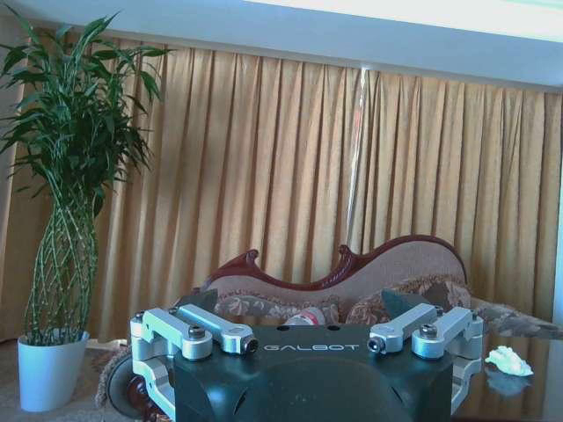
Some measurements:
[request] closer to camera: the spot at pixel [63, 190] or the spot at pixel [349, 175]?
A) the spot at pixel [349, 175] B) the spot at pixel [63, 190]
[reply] B)
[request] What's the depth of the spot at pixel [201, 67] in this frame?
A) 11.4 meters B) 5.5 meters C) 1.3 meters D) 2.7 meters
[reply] D)
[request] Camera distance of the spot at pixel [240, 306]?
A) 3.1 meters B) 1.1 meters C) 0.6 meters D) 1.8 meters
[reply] D)
